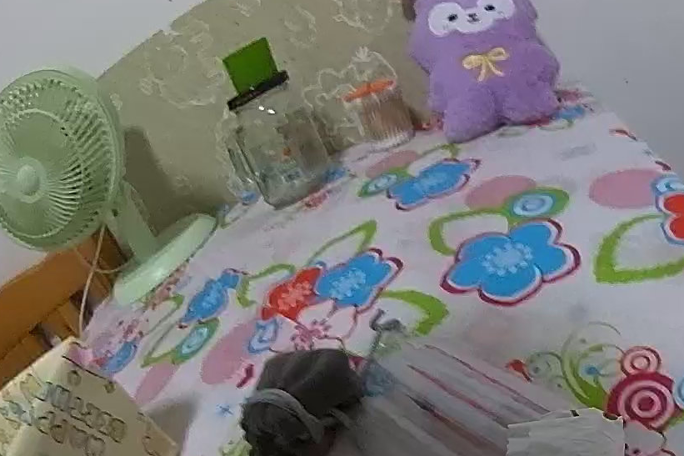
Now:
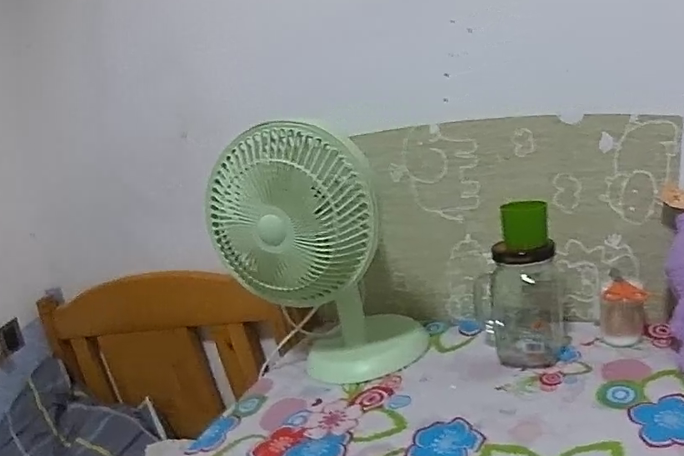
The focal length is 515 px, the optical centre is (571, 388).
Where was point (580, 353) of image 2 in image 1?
[349, 168]
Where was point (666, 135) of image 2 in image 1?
out of view
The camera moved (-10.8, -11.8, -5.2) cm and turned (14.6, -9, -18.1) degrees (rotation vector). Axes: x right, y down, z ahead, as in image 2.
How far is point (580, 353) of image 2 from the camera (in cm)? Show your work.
Same point in image 1: (349, 168)
Lens distortion: too large to triangulate
Depth ≈ 63.3 cm
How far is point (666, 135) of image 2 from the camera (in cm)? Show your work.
Same point in image 1: out of view, so can't triangulate
Depth ≈ 58.1 cm
